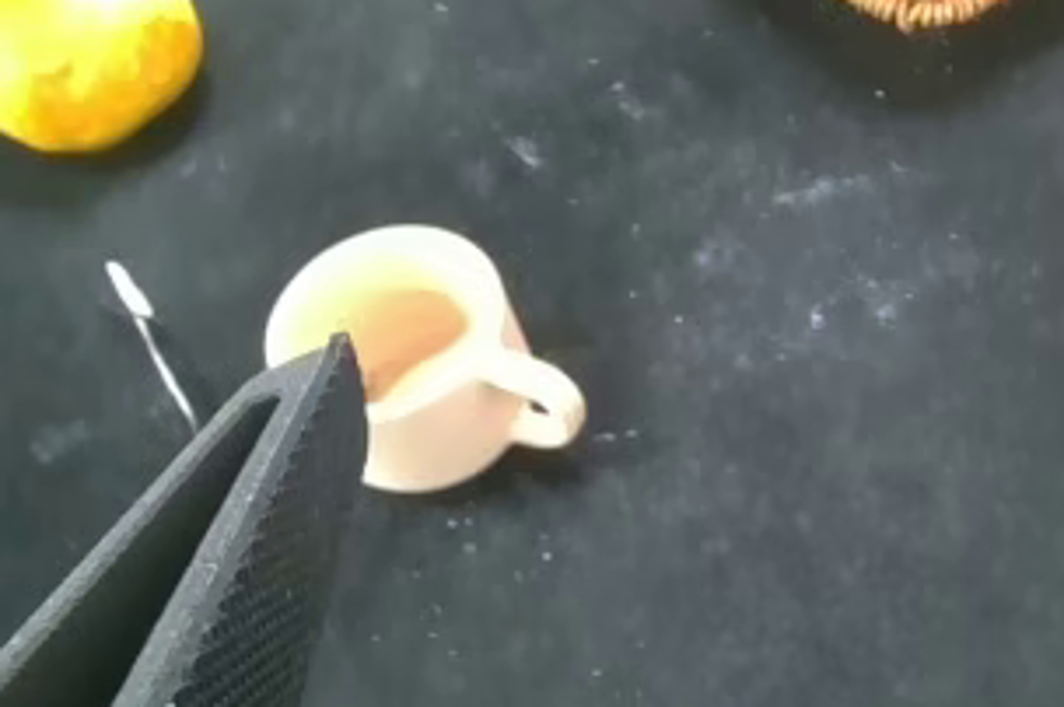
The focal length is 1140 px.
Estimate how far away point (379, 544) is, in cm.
27.4
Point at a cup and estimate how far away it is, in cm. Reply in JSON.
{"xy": [404, 358], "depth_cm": 27.9}
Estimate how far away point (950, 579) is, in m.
0.248
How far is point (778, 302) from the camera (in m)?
0.293
